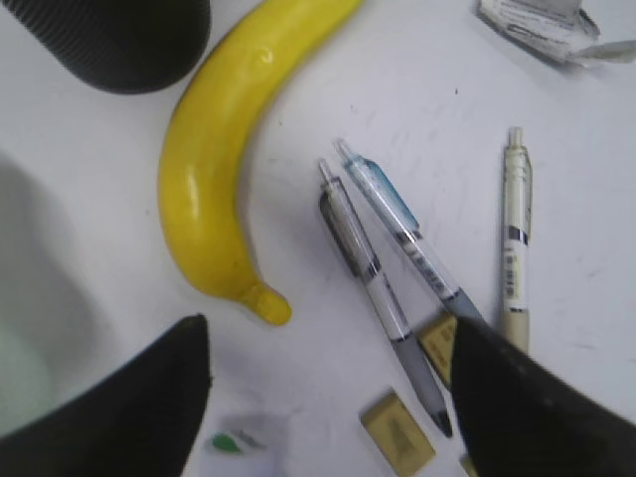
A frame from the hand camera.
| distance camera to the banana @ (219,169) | 21 cm |
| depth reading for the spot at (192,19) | 20 cm |
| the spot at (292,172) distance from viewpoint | 24 cm |
